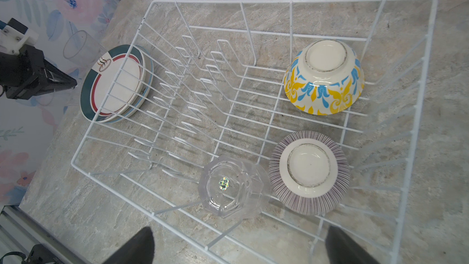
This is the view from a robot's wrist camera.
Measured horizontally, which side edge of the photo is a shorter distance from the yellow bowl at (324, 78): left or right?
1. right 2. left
1. right
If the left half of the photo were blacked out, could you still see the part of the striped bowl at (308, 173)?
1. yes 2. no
1. yes
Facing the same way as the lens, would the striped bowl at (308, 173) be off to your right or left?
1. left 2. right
2. right
